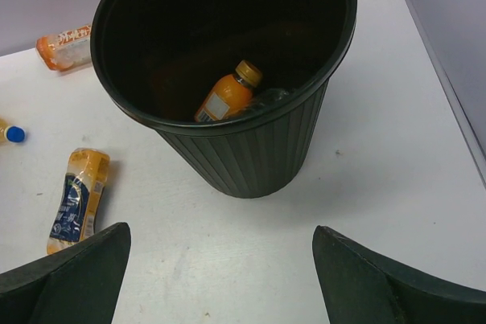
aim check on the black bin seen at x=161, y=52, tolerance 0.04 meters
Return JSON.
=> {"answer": false}
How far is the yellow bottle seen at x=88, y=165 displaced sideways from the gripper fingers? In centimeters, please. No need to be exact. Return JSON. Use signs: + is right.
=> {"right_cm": -22}
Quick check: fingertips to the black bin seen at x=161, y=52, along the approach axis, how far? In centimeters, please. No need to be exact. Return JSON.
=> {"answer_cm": 30}
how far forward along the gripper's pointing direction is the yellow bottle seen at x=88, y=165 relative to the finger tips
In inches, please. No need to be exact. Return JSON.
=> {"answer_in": 11}
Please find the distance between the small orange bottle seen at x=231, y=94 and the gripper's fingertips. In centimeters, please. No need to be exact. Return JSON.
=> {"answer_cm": 35}
